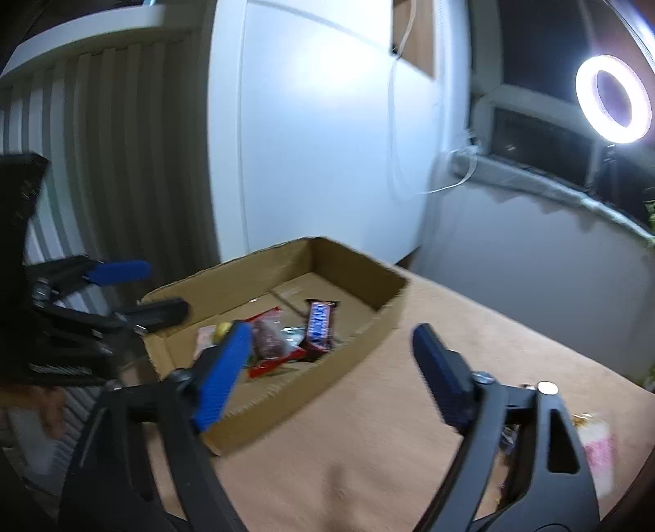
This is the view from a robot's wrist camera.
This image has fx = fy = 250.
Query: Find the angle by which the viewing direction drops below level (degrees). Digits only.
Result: 31
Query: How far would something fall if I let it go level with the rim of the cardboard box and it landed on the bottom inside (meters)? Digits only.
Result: 0.06
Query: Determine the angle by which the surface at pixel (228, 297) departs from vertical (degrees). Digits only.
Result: 8
